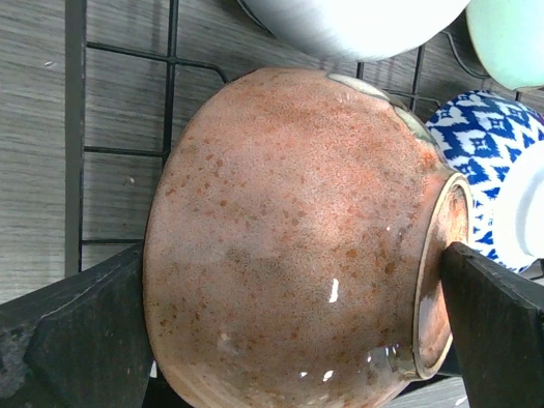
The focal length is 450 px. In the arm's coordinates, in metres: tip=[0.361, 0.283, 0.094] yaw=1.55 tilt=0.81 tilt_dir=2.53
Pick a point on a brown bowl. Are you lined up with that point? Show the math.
Brown bowl: at (287, 240)
Spot straight below the gripper: (305, 250)
Error right in the image ≈ -0.023 m
Error up in the image ≈ 0.018 m
Image right, in the arm's axes = (cos(yaw), sin(yaw)) = (cos(1.55), sin(1.55)) = (0.021, 1.000)
Image up, in the arm's axes = (-sin(yaw), cos(yaw)) = (-1.000, 0.021)
Move = error right · image right + error up · image up = -0.023 · (0.021, 1.000) + 0.018 · (-1.000, 0.021) = (-0.018, -0.023) m
New position = tip + move = (0.361, 0.283) + (-0.018, -0.023) = (0.343, 0.260) m
Distance to move = √((-0.018)² + (-0.023)²) = 0.029 m
Lined up (within 0.02 m)? 0.029 ≥ 0.02, so no
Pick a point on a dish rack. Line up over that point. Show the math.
Dish rack: at (75, 106)
Spot straight below the gripper: (305, 250)
Error right in the image ≈ -0.060 m
Error up in the image ≈ 0.047 m
Image right, in the arm's axes = (cos(yaw), sin(yaw)) = (cos(1.55), sin(1.55)) = (0.021, 1.000)
Image up, in the arm's axes = (-sin(yaw), cos(yaw)) = (-1.000, 0.021)
Move = error right · image right + error up · image up = -0.060 · (0.021, 1.000) + 0.047 · (-1.000, 0.021) = (-0.048, -0.059) m
New position = tip + move = (0.361, 0.283) + (-0.048, -0.059) = (0.313, 0.224) m
Distance to move = √((-0.048)² + (-0.059)²) = 0.076 m
Already lined up (within 0.02 m)? 0.076 ≥ 0.02, so no
